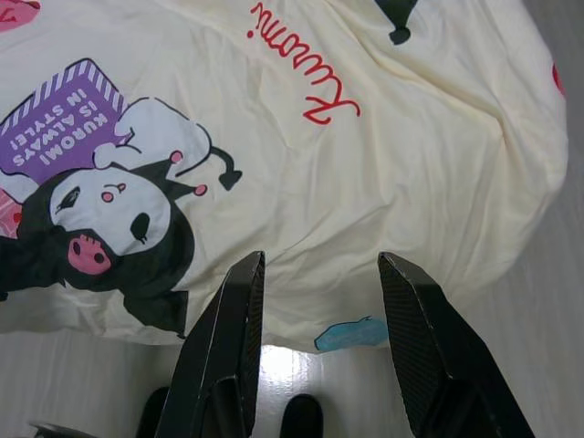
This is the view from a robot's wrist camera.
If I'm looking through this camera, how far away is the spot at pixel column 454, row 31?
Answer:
31.9cm
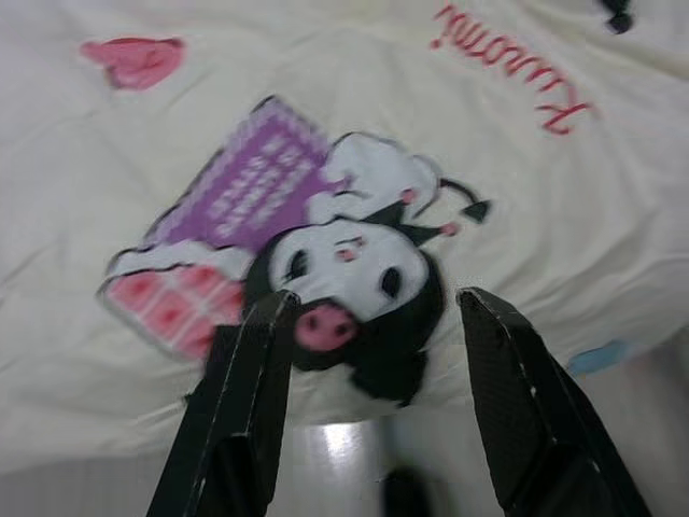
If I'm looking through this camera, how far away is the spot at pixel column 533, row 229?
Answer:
31.4cm
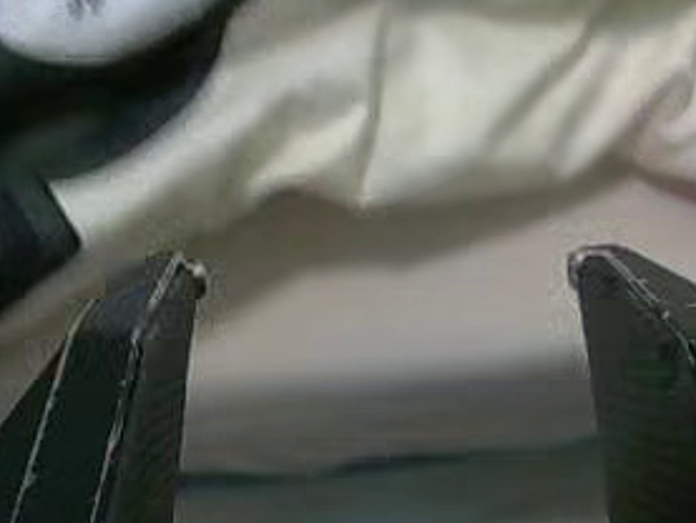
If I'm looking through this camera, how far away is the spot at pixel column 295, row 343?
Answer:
33.4cm
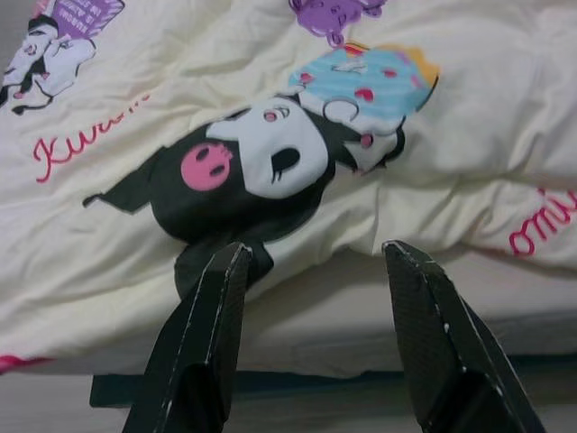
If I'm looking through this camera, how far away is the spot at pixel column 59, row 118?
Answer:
36.4cm
